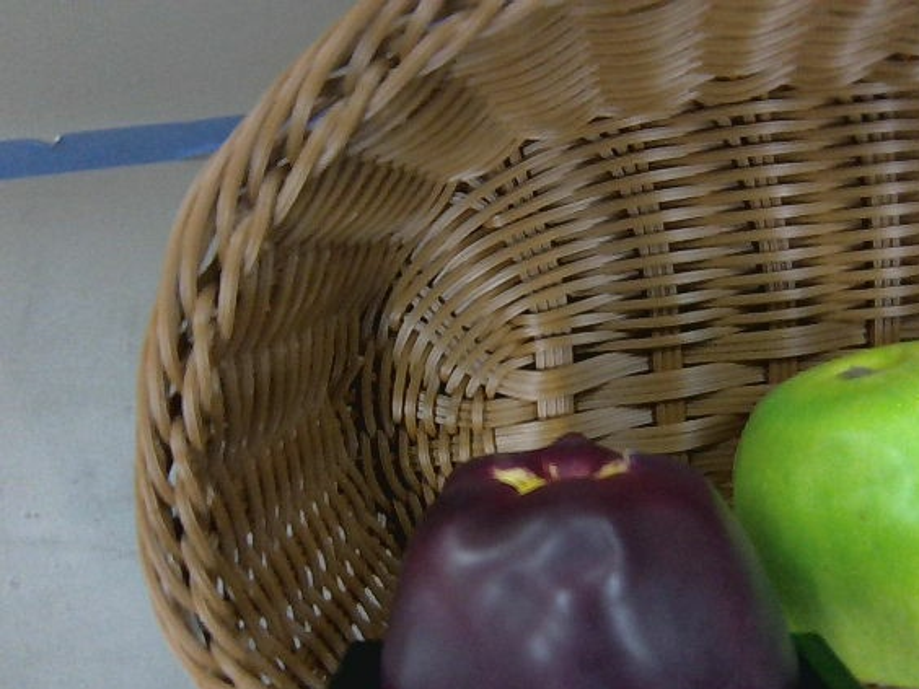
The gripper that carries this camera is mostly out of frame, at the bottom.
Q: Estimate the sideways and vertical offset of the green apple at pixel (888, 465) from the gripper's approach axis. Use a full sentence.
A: It's 70 millimetres right and 40 millimetres up in the gripper's frame.
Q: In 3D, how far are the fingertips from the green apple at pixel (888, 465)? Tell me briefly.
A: The gap is 82 millimetres.
